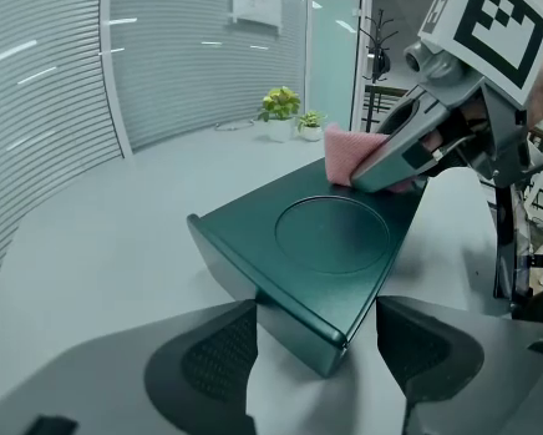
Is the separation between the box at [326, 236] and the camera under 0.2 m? yes
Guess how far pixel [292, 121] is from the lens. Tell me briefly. It's roughly 0.501 m from the lens.
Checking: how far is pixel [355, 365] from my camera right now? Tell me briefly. Somewhere near 0.107 m.
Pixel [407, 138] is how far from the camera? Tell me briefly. Somewhere near 0.096 m.
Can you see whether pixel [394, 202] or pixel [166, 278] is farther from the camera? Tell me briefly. That would be pixel [166, 278].
